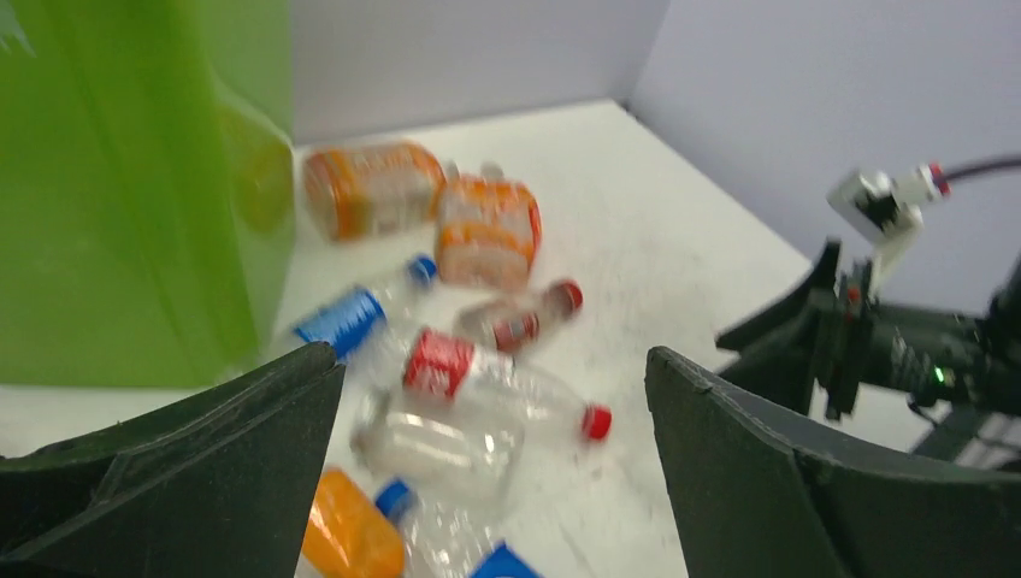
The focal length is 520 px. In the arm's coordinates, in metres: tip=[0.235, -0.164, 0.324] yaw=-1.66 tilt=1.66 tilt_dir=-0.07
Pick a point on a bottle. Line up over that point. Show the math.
Bottle: pixel (505, 324)
Where the gripper would land: below the picture
Error right in the picture ~ 0.052 m
Error up in the picture ~ 0.227 m
Picture right, in the arm's axes = (cos(yaw), sin(yaw)) = (cos(-1.66), sin(-1.66)) = (-0.089, -0.996)
Picture up, in the arm's axes = (-sin(yaw), cos(yaw)) = (0.996, -0.089)
Move = error right * picture right + error up * picture up = 0.052 * (-0.089, -0.996) + 0.227 * (0.996, -0.089) = (0.221, -0.072) m
New position = tip + move = (0.235, -0.164) + (0.221, -0.072) = (0.456, -0.236) m
Distance to move = sqrt(0.221**2 + (-0.072)**2) = 0.232 m
Lined up to begin with (within 0.02 m)? 0.232 >= 0.02, so no
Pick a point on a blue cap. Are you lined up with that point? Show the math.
Blue cap: pixel (419, 265)
Where the gripper would land: below the picture
Error right in the picture ~ -0.036 m
Error up in the picture ~ 0.308 m
Picture right, in the arm's axes = (cos(yaw), sin(yaw)) = (cos(-1.66), sin(-1.66)) = (-0.089, -0.996)
Picture up, in the arm's axes = (-sin(yaw), cos(yaw)) = (0.996, -0.089)
Move = error right * picture right + error up * picture up = -0.036 * (-0.089, -0.996) + 0.308 * (0.996, -0.089) = (0.310, 0.008) m
New position = tip + move = (0.235, -0.164) + (0.310, 0.008) = (0.545, -0.156) m
Distance to move = sqrt(0.310**2 + 0.008**2) = 0.310 m
Lined up (within 0.02 m)? 0.310 >= 0.02, so no
